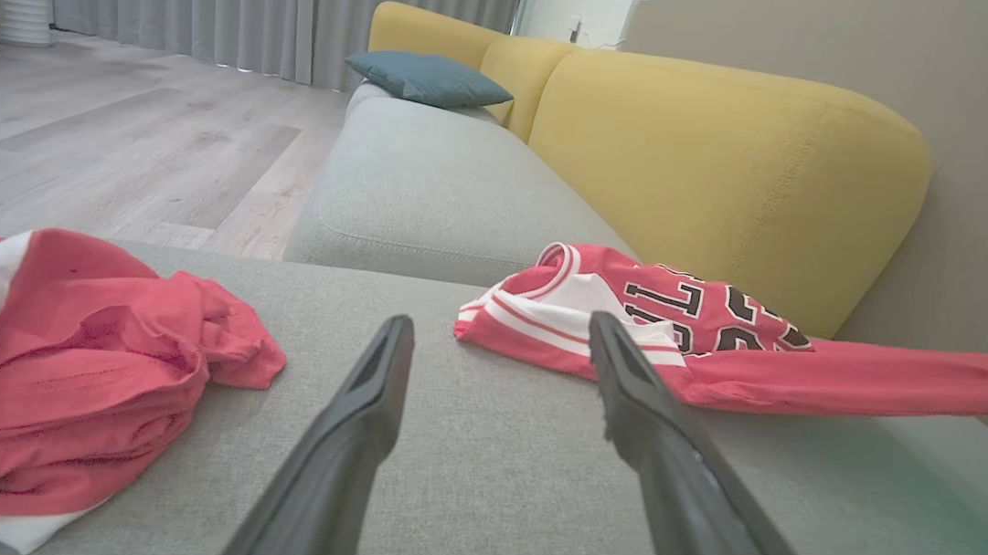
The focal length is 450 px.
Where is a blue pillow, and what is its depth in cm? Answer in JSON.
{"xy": [422, 78], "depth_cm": 152.6}
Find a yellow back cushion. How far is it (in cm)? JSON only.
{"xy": [751, 172], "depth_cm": 63.2}
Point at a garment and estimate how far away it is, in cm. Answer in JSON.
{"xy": [736, 361], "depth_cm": 32.8}
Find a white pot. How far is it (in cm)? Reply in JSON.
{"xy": [25, 21], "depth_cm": 213.6}
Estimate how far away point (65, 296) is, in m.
0.218
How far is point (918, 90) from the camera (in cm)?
71.4
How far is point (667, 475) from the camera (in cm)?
6.6
